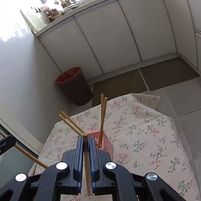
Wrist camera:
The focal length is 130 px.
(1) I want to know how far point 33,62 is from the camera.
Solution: approx. 93.4 cm
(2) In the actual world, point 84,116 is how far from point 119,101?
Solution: approx. 18.6 cm
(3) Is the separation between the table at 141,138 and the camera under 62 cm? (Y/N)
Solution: Y
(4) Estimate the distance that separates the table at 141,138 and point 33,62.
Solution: approx. 95.3 cm
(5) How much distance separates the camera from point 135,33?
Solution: approx. 103.2 cm
